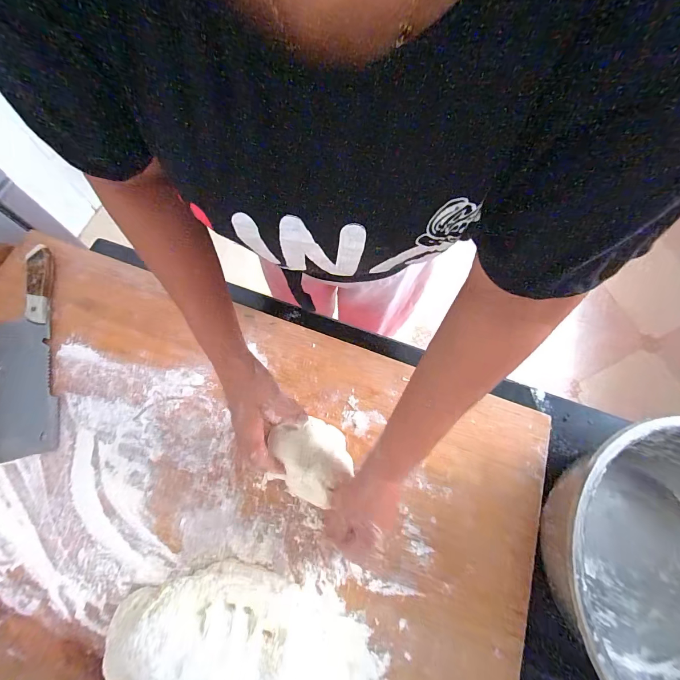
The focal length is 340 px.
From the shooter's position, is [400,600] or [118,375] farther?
[118,375]

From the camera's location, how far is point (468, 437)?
1.663ft

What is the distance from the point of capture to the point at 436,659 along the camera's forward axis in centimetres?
41.3

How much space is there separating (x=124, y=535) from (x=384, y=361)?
41.0cm

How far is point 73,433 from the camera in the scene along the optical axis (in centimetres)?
47.2

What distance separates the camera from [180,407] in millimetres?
485

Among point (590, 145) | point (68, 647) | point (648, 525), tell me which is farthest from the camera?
point (648, 525)

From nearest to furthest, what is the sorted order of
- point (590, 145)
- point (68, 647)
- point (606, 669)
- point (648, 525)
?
point (590, 145) < point (606, 669) < point (68, 647) < point (648, 525)

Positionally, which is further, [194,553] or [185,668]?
[194,553]

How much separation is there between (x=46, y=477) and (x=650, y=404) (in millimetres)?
1915

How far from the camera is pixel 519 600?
431 millimetres

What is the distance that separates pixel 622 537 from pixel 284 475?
0.480 meters

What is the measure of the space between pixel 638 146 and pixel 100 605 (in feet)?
2.165

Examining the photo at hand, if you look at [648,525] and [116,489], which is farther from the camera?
[648,525]

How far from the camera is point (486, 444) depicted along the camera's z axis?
1.657ft

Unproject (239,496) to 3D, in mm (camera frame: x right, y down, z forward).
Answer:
(-132, 204, 459)

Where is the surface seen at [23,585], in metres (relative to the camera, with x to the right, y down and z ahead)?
(-0.382, 0.296, 0.423)

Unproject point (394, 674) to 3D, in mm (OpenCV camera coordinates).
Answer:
(62, 385, 414)

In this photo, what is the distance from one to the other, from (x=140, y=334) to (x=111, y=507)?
0.232 metres

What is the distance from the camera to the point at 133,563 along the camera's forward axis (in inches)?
17.00

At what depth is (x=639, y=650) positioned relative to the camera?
45.1 centimetres

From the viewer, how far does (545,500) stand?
0.482 metres

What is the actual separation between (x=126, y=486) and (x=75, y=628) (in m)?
0.153
